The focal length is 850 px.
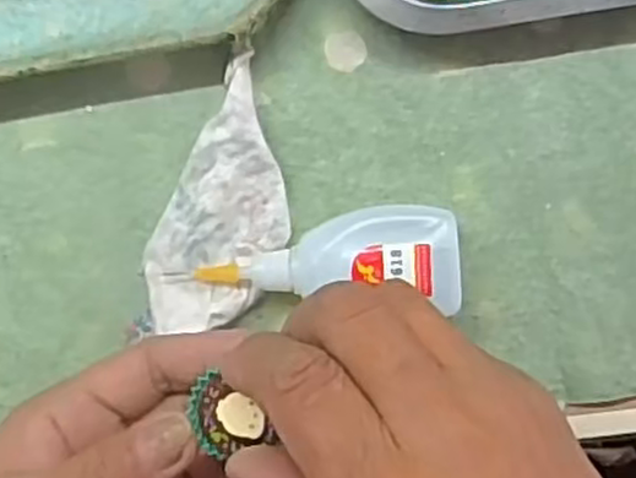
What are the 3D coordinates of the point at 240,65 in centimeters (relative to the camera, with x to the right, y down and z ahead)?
(-3.0, -6.9, 33.4)

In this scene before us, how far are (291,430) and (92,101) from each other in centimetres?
18.0

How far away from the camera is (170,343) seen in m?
0.316

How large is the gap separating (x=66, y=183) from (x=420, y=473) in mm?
201

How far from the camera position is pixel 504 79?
34.2cm

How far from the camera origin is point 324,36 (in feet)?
1.134

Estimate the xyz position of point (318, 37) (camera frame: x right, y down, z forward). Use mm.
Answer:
(0, -84, 346)

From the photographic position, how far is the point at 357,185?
0.347 meters

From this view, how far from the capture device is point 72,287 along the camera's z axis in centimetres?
34.7

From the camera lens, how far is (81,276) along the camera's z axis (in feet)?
1.138

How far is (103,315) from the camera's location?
0.347 m

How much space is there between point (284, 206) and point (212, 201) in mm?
29

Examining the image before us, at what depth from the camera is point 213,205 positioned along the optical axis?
0.340m

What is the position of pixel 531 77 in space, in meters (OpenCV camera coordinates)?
(0.088, -0.067, 0.342)

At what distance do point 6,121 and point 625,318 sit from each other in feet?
0.865

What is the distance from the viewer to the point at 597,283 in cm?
34.4

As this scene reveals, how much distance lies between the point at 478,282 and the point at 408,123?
71mm
